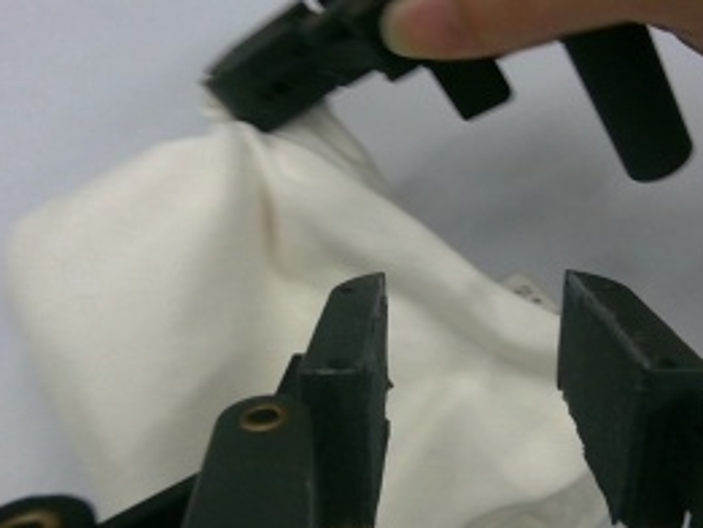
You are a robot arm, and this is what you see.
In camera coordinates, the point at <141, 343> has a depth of 15.5 centimeters.
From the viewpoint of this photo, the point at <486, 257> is 22.1 centimeters away.
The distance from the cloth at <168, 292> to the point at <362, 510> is 10.0 centimeters.
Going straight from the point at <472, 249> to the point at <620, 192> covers 7.4 centimeters.
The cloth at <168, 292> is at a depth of 15.8 centimeters.
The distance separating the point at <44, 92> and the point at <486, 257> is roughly 20.9 centimeters.
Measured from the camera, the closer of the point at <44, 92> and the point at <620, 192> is the point at <620, 192>.
